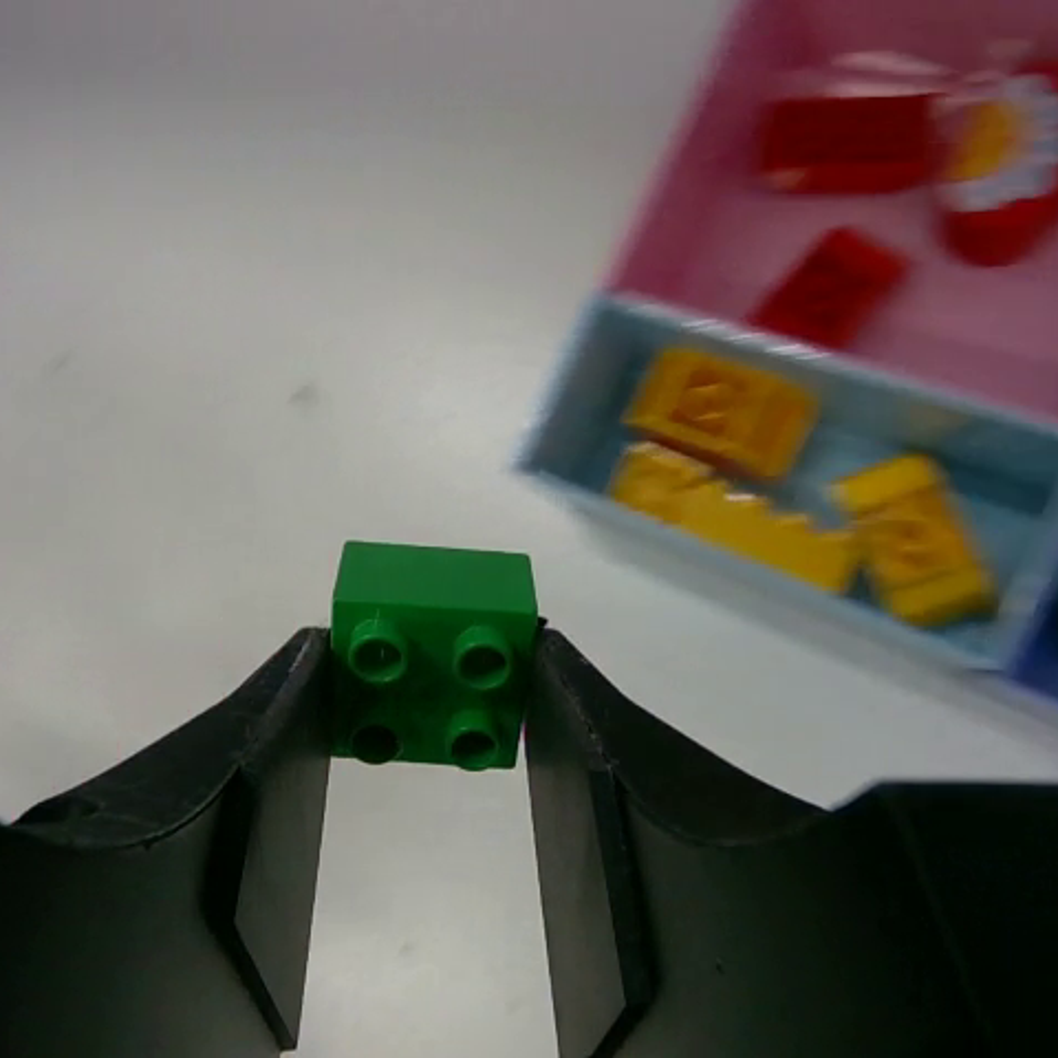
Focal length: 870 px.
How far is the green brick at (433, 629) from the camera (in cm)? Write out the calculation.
Real size ≈ 3.4 cm
Edge pixels: (423, 761), (440, 550)
Size in pixels = √((440 − 423)² + (761 − 550)²) = 212 px
Depth = focal length × real size / size in pixels = 870 × 3.4 / 212 = 14.0 cm
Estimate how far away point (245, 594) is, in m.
0.455
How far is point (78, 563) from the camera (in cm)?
51.1
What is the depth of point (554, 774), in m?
0.106
